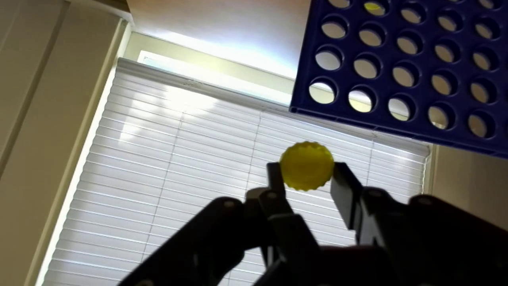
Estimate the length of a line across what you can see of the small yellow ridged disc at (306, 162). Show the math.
Physical size ≈ 2.7 cm
Edges: (302, 142), (312, 189)
Size in pixels = √((312 − 302)² + (189 − 142)²) = 48 px
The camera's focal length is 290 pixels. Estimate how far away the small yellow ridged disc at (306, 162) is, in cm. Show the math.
Depth = focal length × physical size ÷ size in pixels = 290 × 2.7 ÷ 48 = 16.3 cm
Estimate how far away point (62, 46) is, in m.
0.661
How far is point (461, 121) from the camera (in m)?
0.253
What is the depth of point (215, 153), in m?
0.719
